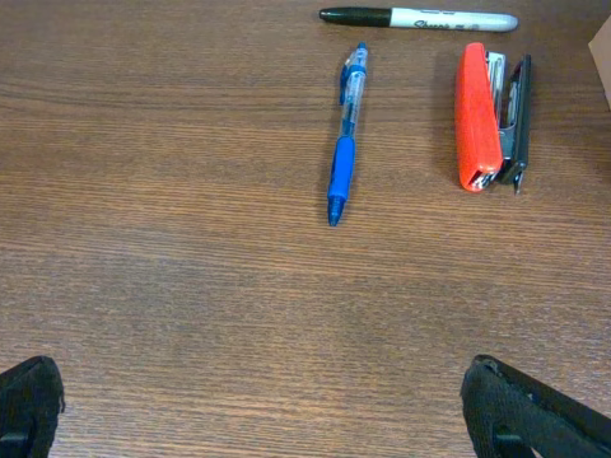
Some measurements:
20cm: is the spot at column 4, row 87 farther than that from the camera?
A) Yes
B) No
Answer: A
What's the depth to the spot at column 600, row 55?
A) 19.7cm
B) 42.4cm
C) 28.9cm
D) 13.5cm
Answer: C
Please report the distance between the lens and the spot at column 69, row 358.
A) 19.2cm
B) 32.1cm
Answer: A
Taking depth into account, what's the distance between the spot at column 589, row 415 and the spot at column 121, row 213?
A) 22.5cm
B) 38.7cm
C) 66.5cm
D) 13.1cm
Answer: A
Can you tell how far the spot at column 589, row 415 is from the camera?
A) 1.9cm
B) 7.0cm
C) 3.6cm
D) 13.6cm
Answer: B
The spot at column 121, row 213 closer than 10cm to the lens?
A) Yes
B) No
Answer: B
